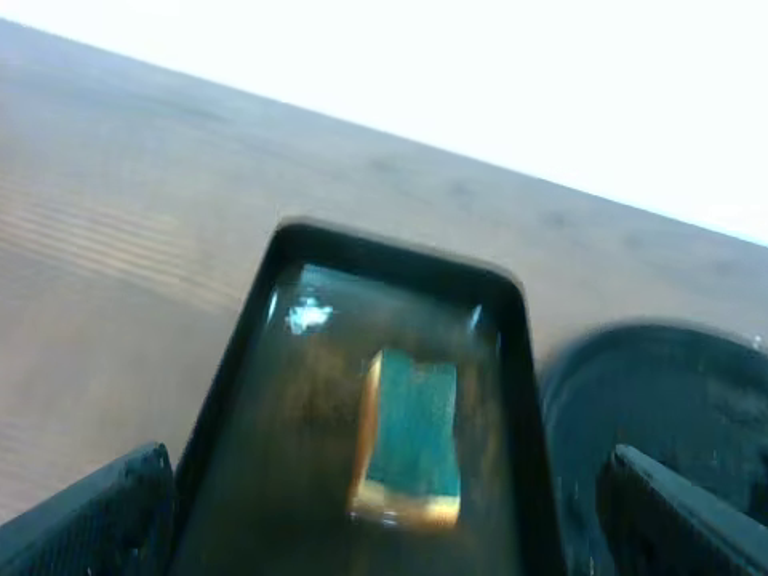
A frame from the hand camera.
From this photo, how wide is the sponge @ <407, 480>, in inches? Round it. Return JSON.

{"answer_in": 2}

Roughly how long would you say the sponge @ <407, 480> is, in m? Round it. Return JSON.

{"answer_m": 0.09}

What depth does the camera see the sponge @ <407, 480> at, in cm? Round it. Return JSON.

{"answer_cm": 26}

